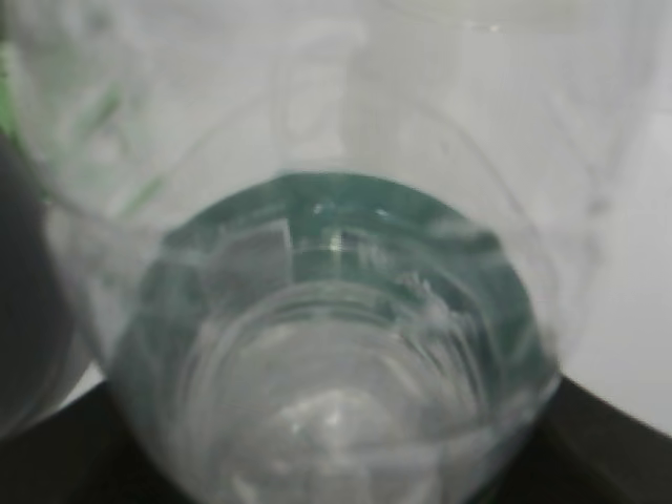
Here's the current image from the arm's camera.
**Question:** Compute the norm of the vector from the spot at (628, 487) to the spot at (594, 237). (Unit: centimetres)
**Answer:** The distance of the spot at (628, 487) from the spot at (594, 237) is about 17.1 centimetres.

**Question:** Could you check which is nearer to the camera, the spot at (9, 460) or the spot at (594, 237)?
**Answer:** Of the spot at (9, 460) and the spot at (594, 237), the camera is closer to the spot at (9, 460).

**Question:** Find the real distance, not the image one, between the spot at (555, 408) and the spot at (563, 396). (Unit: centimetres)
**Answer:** The spot at (555, 408) and the spot at (563, 396) are 0.5 centimetres apart.

